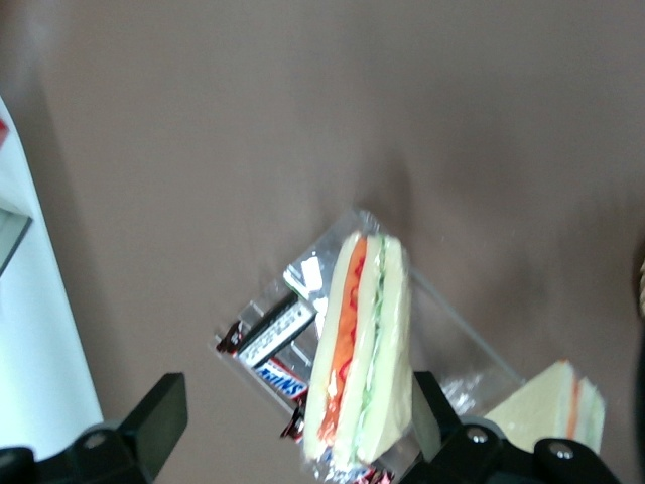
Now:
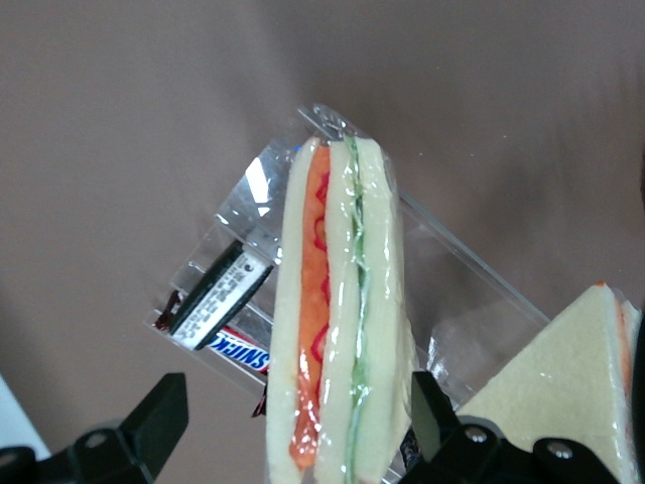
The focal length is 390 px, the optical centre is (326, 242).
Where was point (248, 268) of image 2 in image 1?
[300, 313]
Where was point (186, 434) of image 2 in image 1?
[221, 446]
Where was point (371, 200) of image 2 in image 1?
[390, 280]
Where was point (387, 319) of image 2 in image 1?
[390, 359]
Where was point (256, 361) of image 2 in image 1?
[290, 389]
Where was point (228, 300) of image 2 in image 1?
[282, 335]
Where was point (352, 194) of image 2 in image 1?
[377, 275]
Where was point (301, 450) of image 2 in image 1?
[325, 434]
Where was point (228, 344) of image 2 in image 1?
[269, 372]
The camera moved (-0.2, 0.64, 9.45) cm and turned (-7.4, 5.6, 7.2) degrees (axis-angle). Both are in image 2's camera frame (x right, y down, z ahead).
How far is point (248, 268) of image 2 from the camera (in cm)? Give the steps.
Match in image 1: (300, 313)
Lens distortion: small
Corrected for the turn = (300, 313) rotated by (7.4, -5.6, -7.2) degrees = (268, 267)
Parallax in x = 268 - 248 = 20 px
Pixels from centre = 268 - 326 = -58 px
Depth = (focal length * move right - pixels from centre * move ahead) / parallax = (390 * (-0.2) - (-58) * 9.45) / 20 = (-78 - (-548.1)) / 20 = 470.1 / 20 = 23.5 cm
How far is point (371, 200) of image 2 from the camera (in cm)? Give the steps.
Match in image 1: (390, 280)
Lens distortion: small
Corrected for the turn = (390, 280) rotated by (7.4, -5.6, -7.2) degrees = (352, 224)
Parallax in y = 224 - 200 = 24 px
Pixels from centre = 224 - 242 = -18 px
Depth = (focal length * move down - pixels from centre * move ahead) / parallax = (390 * 0.64 - (-18) * 9.45) / 24 = (249.6 - (-170.1)) / 24 = 419.7 / 24 = 17.5 cm
